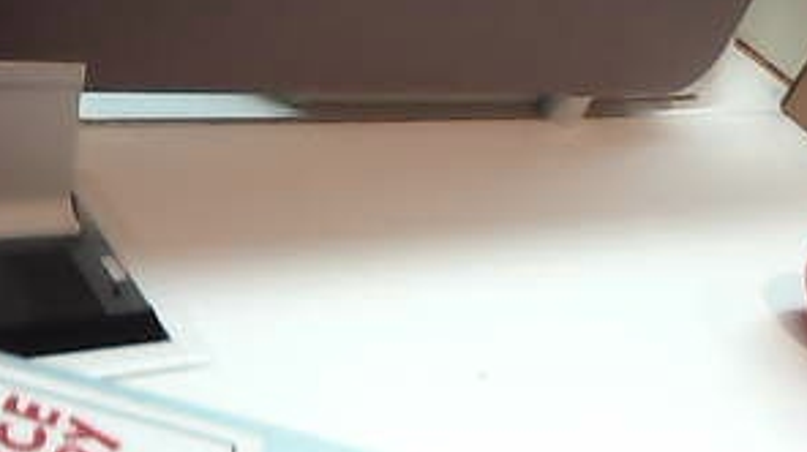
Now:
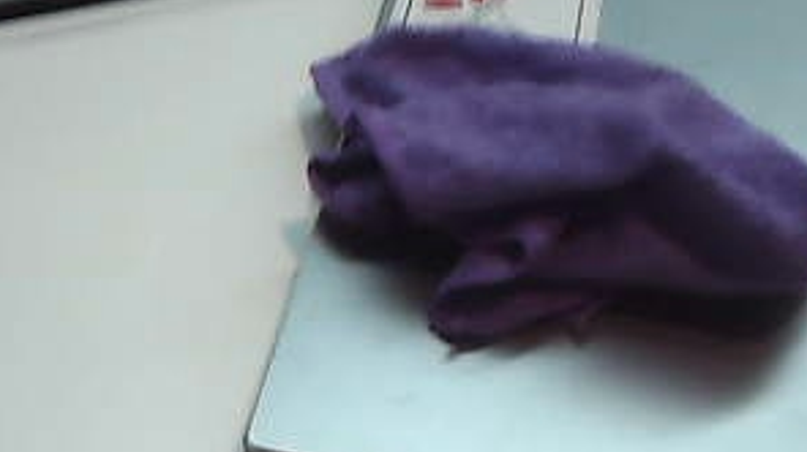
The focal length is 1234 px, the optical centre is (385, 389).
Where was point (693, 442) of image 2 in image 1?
out of view
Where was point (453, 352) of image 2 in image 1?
out of view
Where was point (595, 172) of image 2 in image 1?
out of view
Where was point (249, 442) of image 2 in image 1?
out of view
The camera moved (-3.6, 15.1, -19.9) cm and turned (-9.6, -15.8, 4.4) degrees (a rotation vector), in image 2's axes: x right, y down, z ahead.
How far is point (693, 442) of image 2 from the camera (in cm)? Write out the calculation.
Same point in image 1: out of view, so can't triangulate
Depth ~ 40.5 cm
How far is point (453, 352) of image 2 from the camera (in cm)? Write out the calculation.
Same point in image 1: out of view, so can't triangulate
Depth ~ 42.3 cm
